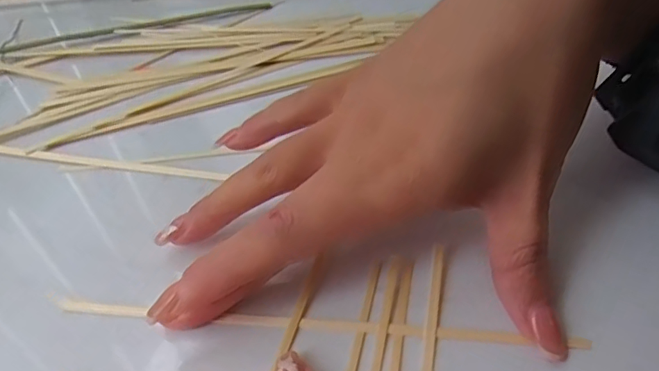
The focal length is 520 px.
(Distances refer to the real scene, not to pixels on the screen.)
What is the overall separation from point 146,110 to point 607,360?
231 mm

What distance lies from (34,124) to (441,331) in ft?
0.711

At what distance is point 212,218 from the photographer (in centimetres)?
18.8

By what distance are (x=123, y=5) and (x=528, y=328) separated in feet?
1.083

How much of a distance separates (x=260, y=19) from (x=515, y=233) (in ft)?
0.764

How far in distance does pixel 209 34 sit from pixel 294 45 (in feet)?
0.171

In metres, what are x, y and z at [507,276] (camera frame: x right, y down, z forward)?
(0.055, 0.028, 0.153)

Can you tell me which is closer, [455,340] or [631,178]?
[455,340]

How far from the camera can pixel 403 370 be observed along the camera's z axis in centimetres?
15.3

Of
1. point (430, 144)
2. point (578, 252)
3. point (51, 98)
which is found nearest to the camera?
point (430, 144)

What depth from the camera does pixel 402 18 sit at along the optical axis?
0.307 m

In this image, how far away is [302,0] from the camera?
346mm

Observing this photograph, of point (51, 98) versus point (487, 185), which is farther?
point (51, 98)

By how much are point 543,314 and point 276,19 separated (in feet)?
0.801

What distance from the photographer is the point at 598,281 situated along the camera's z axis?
171 millimetres

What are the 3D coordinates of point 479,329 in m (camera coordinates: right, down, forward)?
(0.047, 0.046, 0.159)

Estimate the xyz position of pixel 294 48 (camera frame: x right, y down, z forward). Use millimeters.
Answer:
(-19, -77, 298)

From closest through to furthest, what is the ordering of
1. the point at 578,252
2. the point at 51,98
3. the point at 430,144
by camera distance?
the point at 430,144, the point at 578,252, the point at 51,98

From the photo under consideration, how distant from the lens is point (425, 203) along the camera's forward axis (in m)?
0.148

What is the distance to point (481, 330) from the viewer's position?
159 millimetres

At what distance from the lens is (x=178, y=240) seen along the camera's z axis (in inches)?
7.52

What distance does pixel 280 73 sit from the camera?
28.3 centimetres

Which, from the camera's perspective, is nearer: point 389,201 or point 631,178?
point 389,201
